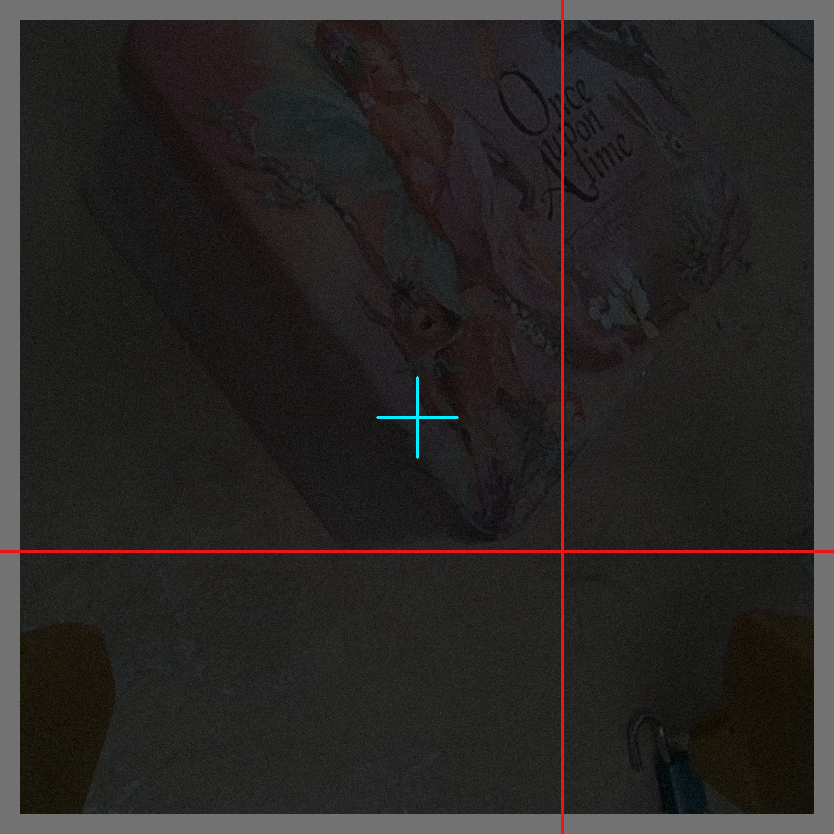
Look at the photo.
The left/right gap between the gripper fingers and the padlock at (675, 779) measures 12.7 cm to the right.
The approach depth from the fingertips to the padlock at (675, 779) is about 14.1 cm.
